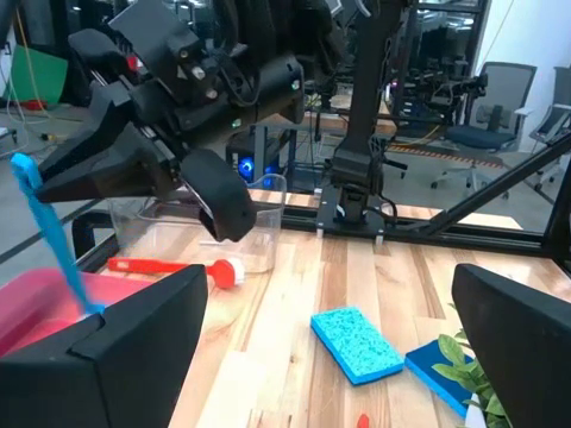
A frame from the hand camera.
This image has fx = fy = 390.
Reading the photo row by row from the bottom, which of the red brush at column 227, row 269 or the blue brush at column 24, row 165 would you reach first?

The red brush

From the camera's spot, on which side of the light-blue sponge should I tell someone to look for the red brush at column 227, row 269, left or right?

Left

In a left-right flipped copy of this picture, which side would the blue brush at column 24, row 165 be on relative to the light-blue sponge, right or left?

Right

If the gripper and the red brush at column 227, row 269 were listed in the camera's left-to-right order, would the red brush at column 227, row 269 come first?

Yes

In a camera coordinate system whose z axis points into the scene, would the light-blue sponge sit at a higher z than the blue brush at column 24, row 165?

Yes

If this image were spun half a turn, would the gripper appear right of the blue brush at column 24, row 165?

No

